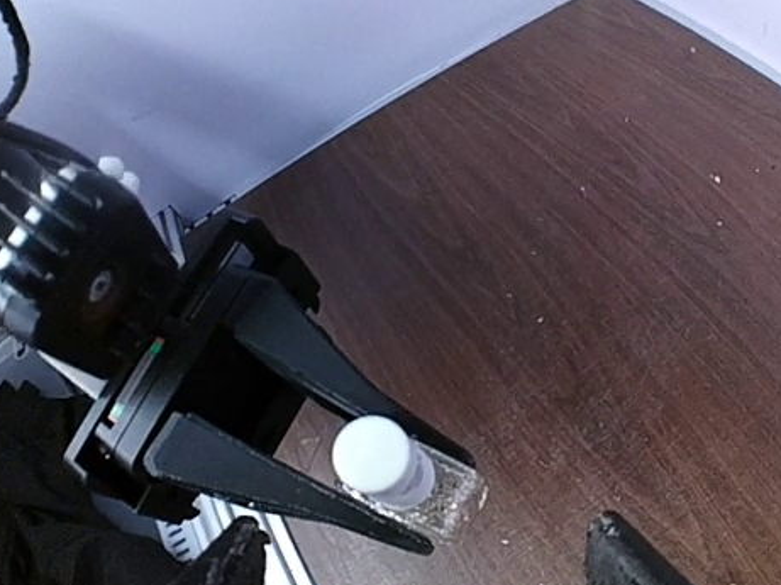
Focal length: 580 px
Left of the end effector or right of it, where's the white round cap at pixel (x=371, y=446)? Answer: Left.
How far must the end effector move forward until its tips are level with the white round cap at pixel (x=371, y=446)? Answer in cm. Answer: 3.2 centimetres.
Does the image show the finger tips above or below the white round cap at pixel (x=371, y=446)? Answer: Below.
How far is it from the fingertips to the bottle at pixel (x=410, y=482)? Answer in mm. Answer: 32 millimetres.
